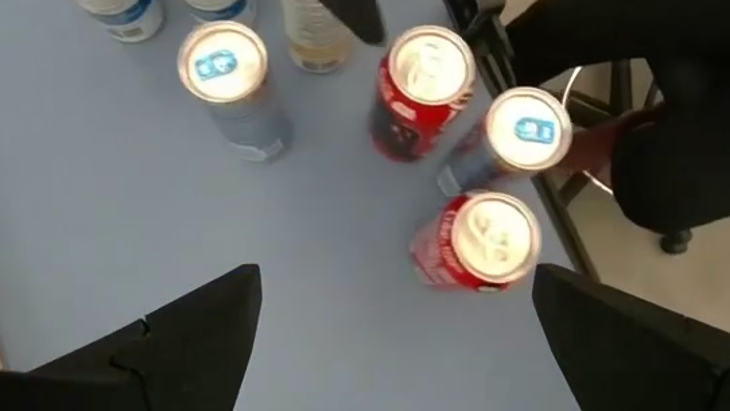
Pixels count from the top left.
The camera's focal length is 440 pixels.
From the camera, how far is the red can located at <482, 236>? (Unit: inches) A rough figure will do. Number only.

10

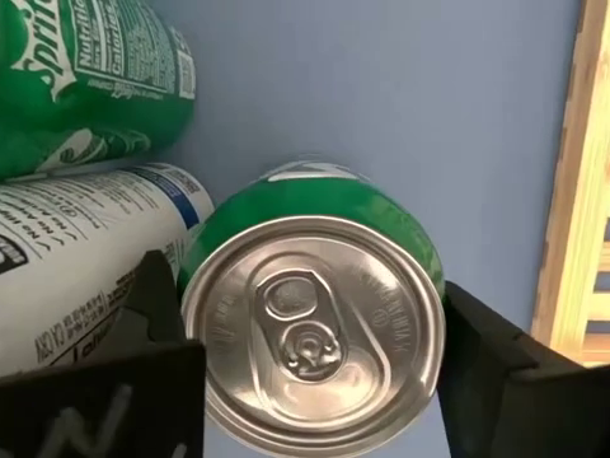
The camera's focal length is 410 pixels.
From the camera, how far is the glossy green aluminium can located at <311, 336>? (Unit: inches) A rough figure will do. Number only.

3

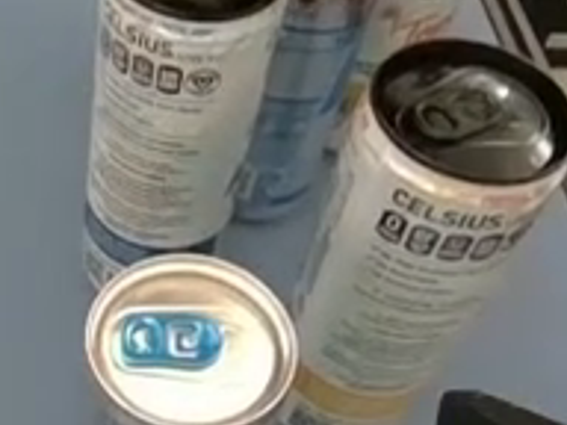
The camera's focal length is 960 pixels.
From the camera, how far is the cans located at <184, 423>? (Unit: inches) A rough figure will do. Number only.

9

